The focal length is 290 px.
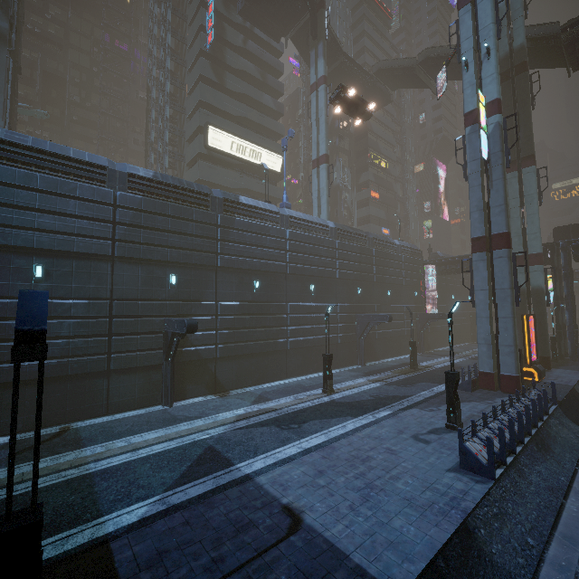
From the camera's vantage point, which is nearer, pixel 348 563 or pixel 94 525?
pixel 348 563

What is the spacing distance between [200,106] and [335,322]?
28631 mm

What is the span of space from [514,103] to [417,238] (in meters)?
38.4

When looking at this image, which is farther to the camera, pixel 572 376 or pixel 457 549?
pixel 572 376

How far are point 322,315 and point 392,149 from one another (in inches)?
1733

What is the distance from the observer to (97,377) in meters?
14.8

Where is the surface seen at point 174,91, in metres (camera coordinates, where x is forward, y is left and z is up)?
(39.34, 15.68, 26.86)

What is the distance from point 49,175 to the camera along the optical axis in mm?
14281

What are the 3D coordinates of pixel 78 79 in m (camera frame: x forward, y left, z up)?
(47.88, 34.93, 34.78)

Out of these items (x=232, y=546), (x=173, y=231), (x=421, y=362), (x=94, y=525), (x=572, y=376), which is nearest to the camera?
(x=232, y=546)

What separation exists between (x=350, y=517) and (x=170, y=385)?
12.0 metres

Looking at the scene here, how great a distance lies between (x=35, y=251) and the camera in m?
13.6

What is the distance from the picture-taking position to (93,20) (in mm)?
51312

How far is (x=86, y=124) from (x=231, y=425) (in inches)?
2271

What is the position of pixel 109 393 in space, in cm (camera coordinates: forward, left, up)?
(1514, 939, -542)

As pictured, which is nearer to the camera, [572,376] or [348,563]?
[348,563]

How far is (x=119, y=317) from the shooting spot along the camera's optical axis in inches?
616

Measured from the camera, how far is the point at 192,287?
18.3 meters

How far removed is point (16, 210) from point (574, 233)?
162 ft

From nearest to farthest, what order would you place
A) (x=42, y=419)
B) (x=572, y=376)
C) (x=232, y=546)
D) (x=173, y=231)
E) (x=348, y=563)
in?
(x=348, y=563) < (x=232, y=546) < (x=42, y=419) < (x=173, y=231) < (x=572, y=376)

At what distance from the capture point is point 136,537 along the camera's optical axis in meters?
6.82

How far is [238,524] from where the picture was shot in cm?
722

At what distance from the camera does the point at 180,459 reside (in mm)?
10461
